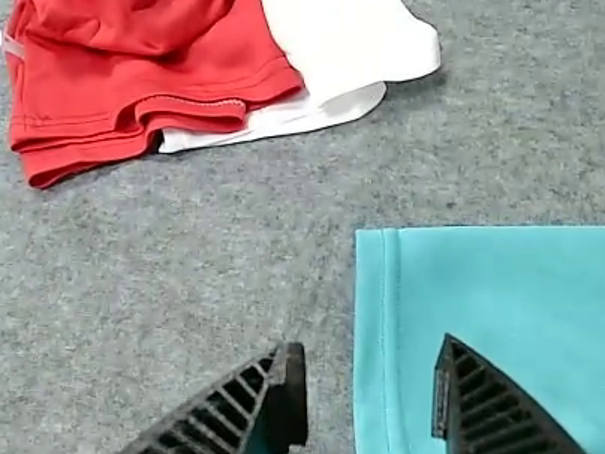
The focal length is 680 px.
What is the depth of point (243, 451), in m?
0.102
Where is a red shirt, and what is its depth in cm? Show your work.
Location: (138, 11)
Edges: (14, 38), (271, 38)
Size in pixels = 271 − 14 = 257 px
Physical size ≈ 16.8 cm
Distance from the camera = focal length × physical size ÷ size in pixels = 680 × 16.8 ÷ 257 = 44.5 cm
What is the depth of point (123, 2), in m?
0.413
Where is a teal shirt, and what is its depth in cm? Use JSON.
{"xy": [587, 370], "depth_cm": 27.2}
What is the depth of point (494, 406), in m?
0.108
